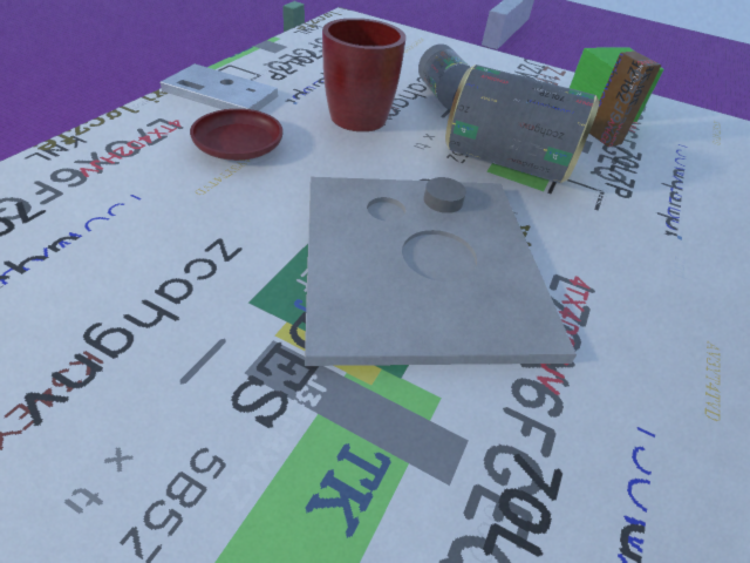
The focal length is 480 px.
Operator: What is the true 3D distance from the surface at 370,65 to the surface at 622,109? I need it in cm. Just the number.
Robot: 24.4
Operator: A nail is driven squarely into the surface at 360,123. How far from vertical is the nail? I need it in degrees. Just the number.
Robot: 77
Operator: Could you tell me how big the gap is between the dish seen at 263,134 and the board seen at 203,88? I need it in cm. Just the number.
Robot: 1.0
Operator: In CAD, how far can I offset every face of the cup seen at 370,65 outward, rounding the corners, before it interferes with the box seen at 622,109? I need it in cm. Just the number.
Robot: 20.0
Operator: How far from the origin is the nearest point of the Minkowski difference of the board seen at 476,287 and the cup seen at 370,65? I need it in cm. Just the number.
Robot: 8.6
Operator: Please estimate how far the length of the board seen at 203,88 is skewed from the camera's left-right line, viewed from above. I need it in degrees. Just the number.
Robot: 23
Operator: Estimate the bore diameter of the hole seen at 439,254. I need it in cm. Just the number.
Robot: 5.2
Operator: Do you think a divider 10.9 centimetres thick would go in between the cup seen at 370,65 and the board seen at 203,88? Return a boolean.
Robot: False
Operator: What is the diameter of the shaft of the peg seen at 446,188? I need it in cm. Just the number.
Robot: 3.1
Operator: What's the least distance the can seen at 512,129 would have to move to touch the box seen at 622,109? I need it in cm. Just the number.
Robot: 5.8
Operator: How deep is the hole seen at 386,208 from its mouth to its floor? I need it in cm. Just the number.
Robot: 0.5
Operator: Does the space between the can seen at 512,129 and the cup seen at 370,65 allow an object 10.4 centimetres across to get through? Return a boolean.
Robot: False
